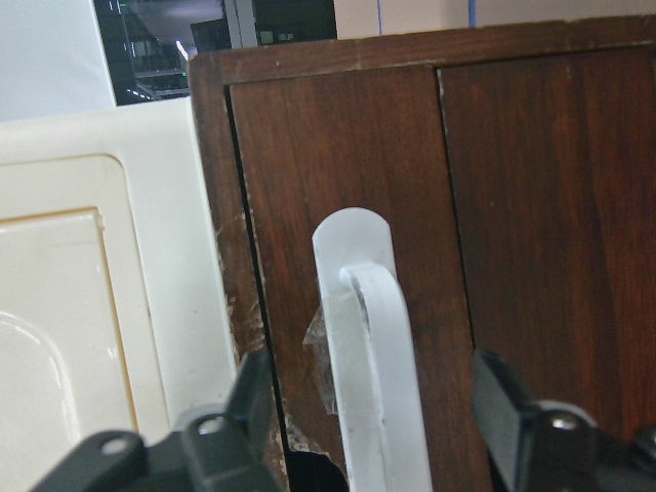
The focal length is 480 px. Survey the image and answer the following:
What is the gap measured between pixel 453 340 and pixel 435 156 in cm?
7.3

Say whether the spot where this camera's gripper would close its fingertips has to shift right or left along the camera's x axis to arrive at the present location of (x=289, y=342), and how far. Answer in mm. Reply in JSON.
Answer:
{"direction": "left", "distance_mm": 29}

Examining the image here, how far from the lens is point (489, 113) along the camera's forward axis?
0.189 metres

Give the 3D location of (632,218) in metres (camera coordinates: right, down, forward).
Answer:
(0.124, -0.011, 0.200)

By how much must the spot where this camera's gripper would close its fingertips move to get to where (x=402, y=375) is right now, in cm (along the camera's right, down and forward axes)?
(0.9, 0.2, -1.0)

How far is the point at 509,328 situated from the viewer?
0.193m

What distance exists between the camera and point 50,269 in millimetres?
169

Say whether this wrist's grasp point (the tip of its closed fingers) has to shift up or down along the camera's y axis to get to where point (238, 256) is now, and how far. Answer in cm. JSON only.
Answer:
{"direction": "up", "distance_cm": 3.4}

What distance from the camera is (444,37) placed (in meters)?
0.184

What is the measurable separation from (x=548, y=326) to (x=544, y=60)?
0.107m

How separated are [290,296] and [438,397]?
0.233 feet

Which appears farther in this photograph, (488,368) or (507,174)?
(507,174)

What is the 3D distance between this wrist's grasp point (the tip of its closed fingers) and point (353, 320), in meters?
0.019

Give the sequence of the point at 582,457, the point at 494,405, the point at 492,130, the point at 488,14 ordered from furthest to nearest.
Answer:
1. the point at 488,14
2. the point at 492,130
3. the point at 494,405
4. the point at 582,457

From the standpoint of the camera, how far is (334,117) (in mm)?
178

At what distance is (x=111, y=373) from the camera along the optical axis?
174 millimetres

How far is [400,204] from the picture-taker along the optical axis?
18.3 centimetres

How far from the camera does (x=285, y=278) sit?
6.96 inches

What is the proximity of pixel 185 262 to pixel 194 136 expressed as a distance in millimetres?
46

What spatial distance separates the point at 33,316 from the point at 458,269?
6.18 inches

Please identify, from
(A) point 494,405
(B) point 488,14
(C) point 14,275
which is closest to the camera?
(A) point 494,405

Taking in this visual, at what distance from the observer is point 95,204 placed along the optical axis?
0.171m

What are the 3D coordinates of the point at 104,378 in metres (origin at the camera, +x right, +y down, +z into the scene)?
(-0.084, 0.049, 0.174)

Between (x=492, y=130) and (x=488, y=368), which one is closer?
(x=488, y=368)

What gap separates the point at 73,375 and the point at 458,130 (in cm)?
17.0

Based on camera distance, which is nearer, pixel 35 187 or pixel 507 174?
pixel 35 187

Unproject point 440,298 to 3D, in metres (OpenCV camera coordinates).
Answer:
(0.041, 0.021, 0.187)
